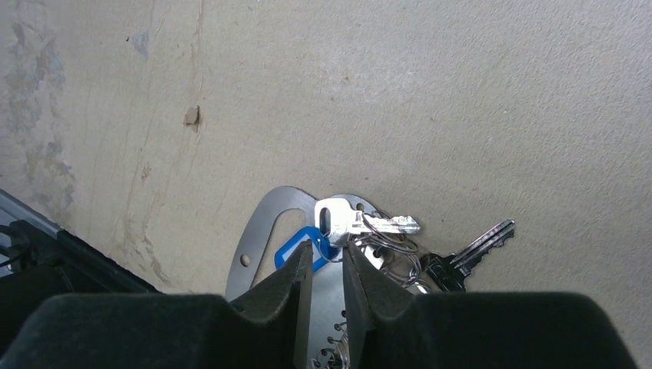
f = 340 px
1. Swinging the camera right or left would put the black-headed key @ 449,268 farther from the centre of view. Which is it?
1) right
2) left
2) left
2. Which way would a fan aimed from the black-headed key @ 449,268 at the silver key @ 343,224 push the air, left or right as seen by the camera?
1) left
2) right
1) left
